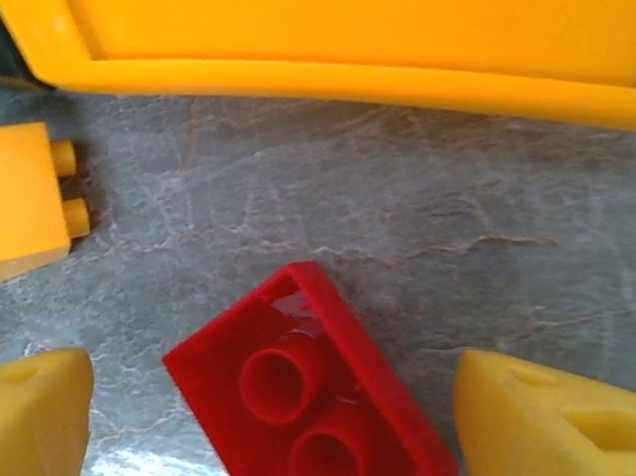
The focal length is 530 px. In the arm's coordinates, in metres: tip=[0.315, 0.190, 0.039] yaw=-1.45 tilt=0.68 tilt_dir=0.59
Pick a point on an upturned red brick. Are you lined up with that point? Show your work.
Upturned red brick: pixel (308, 399)
Spot straight below the gripper: (279, 372)
Error right in the picture: about 0.006 m
Error up in the picture: about -0.004 m
Picture right, in the arm's axes = (cos(yaw), sin(yaw)) = (cos(-1.45), sin(-1.45)) = (0.121, -0.993)
Picture up, in the arm's axes = (-sin(yaw), cos(yaw)) = (0.993, 0.121)
Move = error right * picture right + error up * picture up = 0.006 * (0.121, -0.993) + (-0.004) * (0.993, 0.121) = (-0.003, -0.006) m
Goal = tip + move = (0.315, 0.190) + (-0.003, -0.006) = (0.312, 0.184) m
Length of the move = sqrt((-0.003)^2 + (-0.006)^2) = 0.007 m
Lined up (within 0.02 m)? 0.007 < 0.02, so yes
